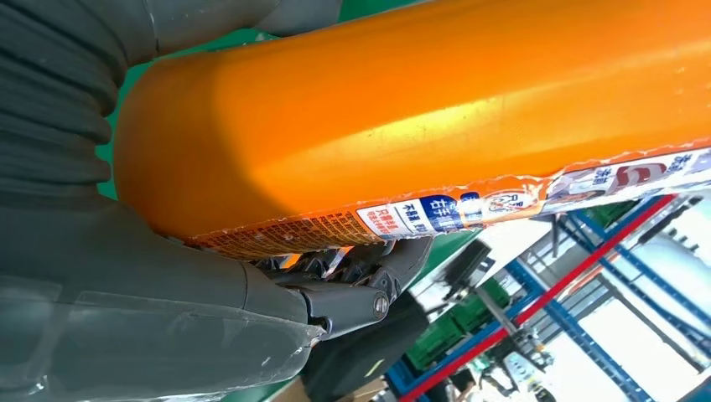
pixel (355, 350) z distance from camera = 61 cm
